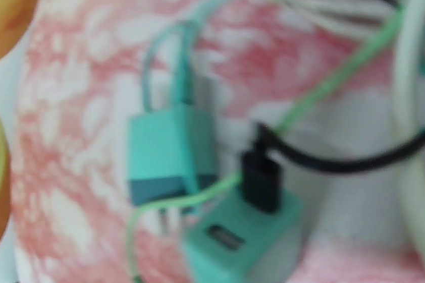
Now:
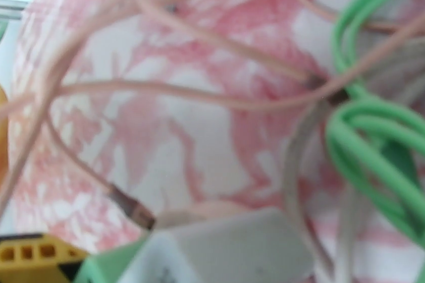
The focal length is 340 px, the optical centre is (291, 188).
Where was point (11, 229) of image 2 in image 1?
[11, 97]
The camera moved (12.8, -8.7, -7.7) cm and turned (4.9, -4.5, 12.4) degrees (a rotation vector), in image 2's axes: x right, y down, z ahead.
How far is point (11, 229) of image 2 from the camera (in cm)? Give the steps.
In image 1: (11, 97)
Lens distortion: too large to triangulate
Depth ≈ 43.2 cm
